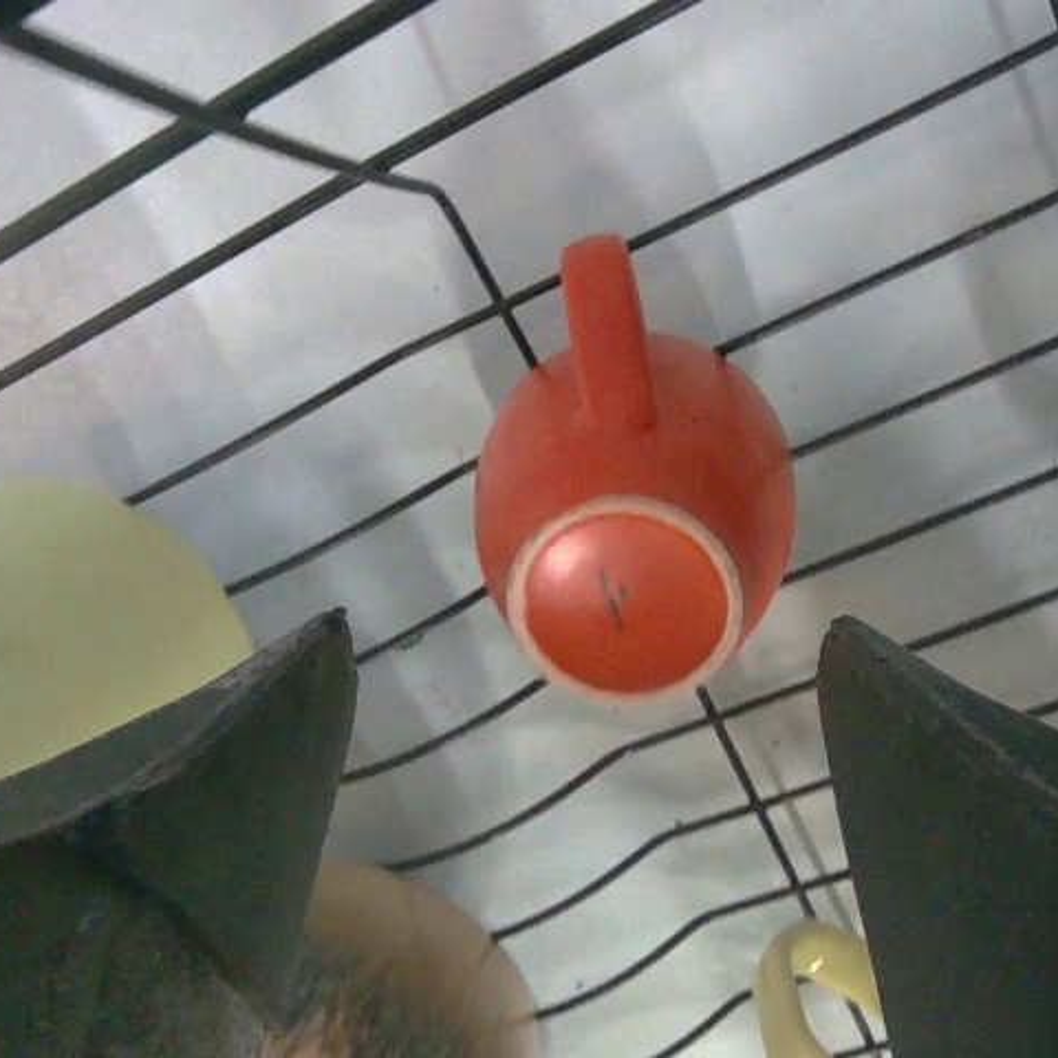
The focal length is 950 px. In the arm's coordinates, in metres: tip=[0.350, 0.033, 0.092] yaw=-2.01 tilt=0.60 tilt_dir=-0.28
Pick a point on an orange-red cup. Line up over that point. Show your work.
Orange-red cup: at (635, 474)
Spot straight below the gripper: (586, 626)
Error right in the picture ≈ 0.007 m
Error up in the picture ≈ 0.024 m
Picture right, in the arm's axes = (cos(yaw), sin(yaw)) = (cos(-2.01), sin(-2.01)) = (-0.425, -0.905)
Picture up, in the arm's axes = (-sin(yaw), cos(yaw)) = (0.905, -0.425)
Move = error right × picture right + error up × picture up = 0.007 × (-0.425, -0.905) + 0.024 × (0.905, -0.425) = (0.019, -0.017) m
New position = tip + move = (0.350, 0.033) + (0.019, -0.017) = (0.369, 0.016) m
Length of the move = √(0.019² + (-0.017)²) = 0.025 m
Lined up already (within 0.02 m)? 0.025 ≥ 0.02, so no
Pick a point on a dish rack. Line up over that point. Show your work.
Dish rack: at (192, 298)
Spot straight below the gripper: (586, 626)
Error right in the picture ≈ -0.101 m
Error up in the picture ≈ 0.046 m
Picture right, in the arm's axes = (cos(yaw), sin(yaw)) = (cos(-2.01), sin(-2.01)) = (-0.425, -0.905)
Picture up, in the arm's axes = (-sin(yaw), cos(yaw)) = (0.905, -0.425)
Move = error right × picture right + error up × picture up = -0.101 × (-0.425, -0.905) + 0.046 × (0.905, -0.425) = (0.085, 0.072) m
New position = tip + move = (0.350, 0.033) + (0.085, 0.072) = (0.435, 0.105) m
Length of the move = √(0.085² + 0.072²) = 0.111 m
Lined up already (within 0.02 m)? 0.111 ≥ 0.02, so no
